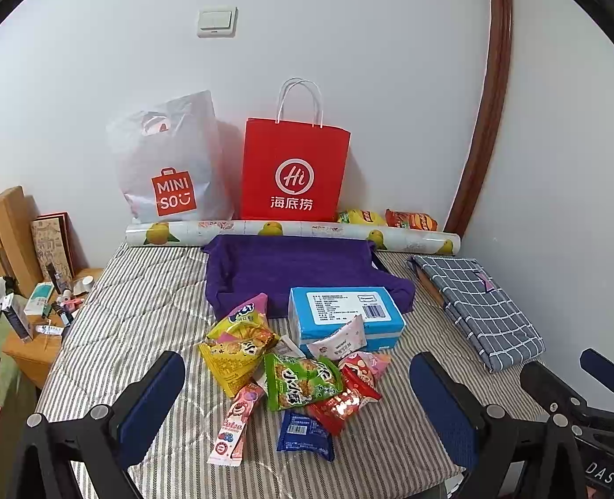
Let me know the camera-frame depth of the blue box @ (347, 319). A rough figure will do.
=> About 14 in.
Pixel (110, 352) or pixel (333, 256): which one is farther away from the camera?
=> Pixel (333, 256).
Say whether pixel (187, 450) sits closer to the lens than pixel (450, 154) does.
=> Yes.
